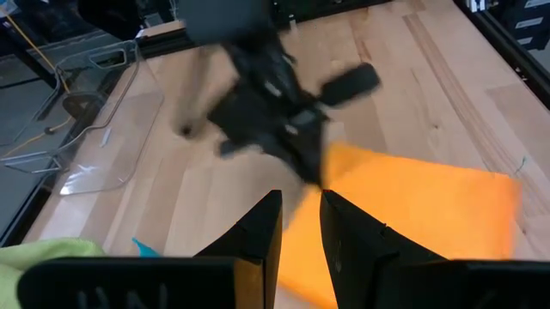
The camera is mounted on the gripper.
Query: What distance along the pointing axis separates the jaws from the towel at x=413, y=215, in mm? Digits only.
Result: 151
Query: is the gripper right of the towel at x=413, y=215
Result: no
